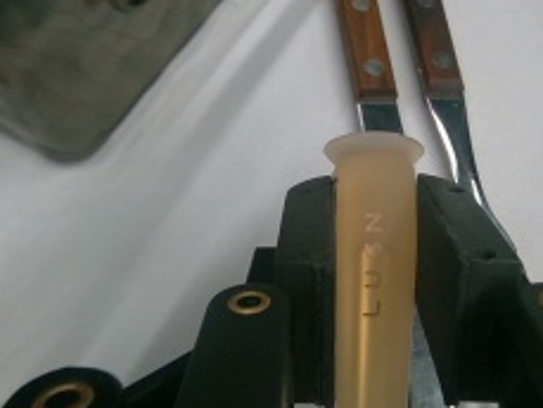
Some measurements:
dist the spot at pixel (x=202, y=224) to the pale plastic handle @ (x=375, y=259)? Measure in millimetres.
about 73 mm
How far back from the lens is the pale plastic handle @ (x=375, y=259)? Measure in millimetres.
about 86 mm
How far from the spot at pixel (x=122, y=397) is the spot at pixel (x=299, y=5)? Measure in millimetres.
about 155 mm
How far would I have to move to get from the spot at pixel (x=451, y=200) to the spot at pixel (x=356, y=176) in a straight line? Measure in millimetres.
about 17 mm
